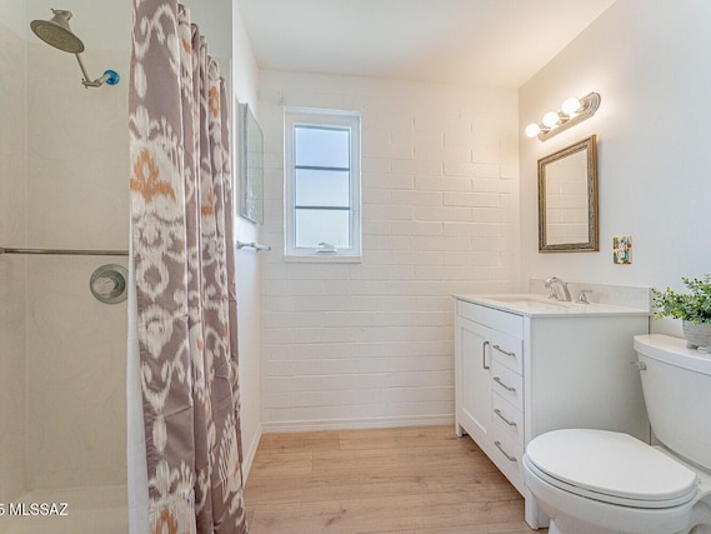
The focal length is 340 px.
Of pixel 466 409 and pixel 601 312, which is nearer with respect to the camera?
pixel 601 312

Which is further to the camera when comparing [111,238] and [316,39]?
[316,39]

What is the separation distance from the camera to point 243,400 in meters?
1.73

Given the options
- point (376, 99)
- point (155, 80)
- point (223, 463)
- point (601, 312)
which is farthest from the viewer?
point (376, 99)

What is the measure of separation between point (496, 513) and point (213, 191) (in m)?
1.75

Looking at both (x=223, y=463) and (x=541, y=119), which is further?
(x=541, y=119)

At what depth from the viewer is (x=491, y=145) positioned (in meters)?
2.30

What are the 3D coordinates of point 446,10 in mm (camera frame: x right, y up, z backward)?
(436, 1224, -1627)

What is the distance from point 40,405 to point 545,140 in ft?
9.60

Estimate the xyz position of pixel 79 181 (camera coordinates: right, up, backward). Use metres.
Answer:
(-1.22, 0.37, -1.51)

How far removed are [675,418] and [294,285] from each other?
1.83 meters

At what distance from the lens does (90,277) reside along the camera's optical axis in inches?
59.5

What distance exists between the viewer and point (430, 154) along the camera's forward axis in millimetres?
2242

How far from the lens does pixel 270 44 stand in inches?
74.8

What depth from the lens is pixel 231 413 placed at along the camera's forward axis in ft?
4.15

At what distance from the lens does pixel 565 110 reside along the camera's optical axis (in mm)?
1803

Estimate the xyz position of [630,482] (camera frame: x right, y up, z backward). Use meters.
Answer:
(0.78, -0.61, -0.96)

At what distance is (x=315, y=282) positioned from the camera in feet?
7.17

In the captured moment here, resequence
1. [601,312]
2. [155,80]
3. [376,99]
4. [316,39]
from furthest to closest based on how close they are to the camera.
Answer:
[376,99]
[316,39]
[601,312]
[155,80]

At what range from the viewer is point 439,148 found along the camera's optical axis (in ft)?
7.37

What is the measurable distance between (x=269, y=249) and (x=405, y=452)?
1.39m

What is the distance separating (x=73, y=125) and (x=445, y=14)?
1.78 metres

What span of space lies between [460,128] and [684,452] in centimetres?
195
